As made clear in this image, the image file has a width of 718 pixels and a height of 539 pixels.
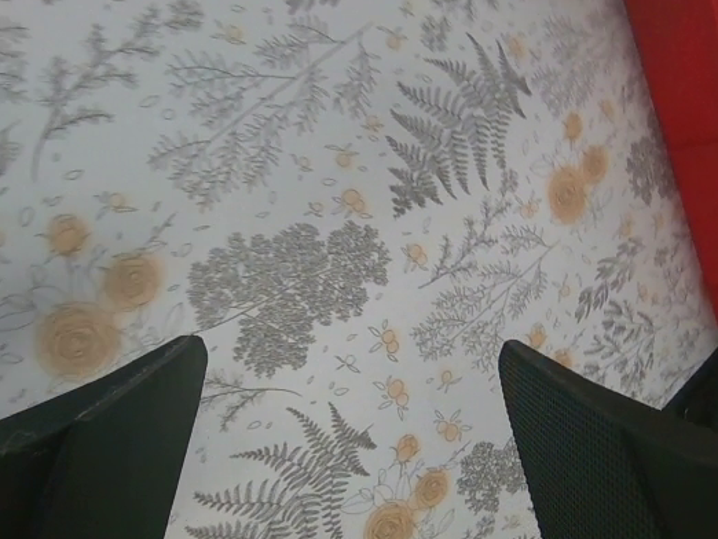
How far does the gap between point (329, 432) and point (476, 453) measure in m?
0.126

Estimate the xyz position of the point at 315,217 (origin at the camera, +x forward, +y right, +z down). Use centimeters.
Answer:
(33.6, -2.7, -3.2)

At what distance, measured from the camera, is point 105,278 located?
281 mm

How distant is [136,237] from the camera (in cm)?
28.8

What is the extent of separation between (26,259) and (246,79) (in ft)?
0.504

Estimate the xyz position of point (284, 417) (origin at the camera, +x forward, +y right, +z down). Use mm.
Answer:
(330, -46, 91)

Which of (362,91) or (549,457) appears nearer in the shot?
(549,457)

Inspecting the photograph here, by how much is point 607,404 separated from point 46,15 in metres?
0.302

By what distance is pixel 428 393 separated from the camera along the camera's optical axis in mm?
379

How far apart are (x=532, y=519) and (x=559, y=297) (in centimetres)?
18.1

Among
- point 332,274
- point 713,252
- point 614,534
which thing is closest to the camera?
point 614,534

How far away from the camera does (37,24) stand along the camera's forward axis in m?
0.265

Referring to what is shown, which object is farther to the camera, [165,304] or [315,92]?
[315,92]

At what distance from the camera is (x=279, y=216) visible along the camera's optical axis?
1.067 feet

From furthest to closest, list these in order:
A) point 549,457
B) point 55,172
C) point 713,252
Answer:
1. point 713,252
2. point 55,172
3. point 549,457

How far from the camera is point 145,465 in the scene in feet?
0.357

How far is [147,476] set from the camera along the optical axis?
0.110 meters

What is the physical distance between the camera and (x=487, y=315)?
403mm

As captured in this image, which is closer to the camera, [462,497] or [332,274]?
[332,274]

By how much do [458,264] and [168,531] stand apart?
0.252 metres

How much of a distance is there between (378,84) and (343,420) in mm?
220

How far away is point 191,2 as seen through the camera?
299mm

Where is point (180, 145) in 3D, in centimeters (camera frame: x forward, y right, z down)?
(29.8, -9.8, -6.9)
